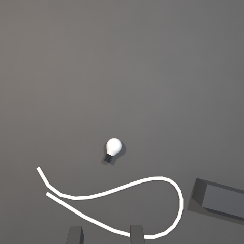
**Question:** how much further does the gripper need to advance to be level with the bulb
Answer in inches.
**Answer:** Roughly 9.7 in.

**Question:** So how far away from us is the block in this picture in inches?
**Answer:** Roughly 15.5 in.

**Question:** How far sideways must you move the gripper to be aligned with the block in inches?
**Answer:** Right by 7.9 in.

